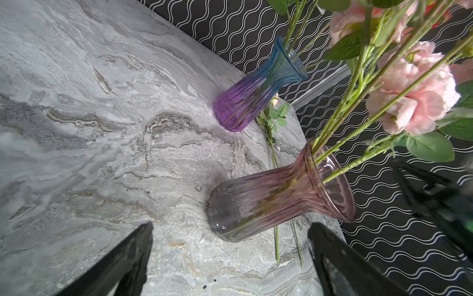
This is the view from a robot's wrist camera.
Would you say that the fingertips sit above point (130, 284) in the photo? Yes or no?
Yes.
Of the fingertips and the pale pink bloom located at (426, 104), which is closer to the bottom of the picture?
The fingertips are closer to the bottom edge than the pale pink bloom located at (426, 104).
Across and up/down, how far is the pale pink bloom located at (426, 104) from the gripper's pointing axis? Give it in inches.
It's 7.2in to the right and 1.8in up in the gripper's frame.
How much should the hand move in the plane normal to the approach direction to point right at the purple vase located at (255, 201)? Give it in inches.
To line the gripper up with the purple vase located at (255, 201) in its own frame, it should move 1.3in to the right and 3.7in down.
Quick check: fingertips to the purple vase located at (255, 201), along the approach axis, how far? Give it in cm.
Roughly 11.3cm ahead of the tips.
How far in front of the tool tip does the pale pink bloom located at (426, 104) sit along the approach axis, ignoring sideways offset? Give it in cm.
Around 9.1cm to go.
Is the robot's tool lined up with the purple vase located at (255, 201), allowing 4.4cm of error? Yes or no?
no
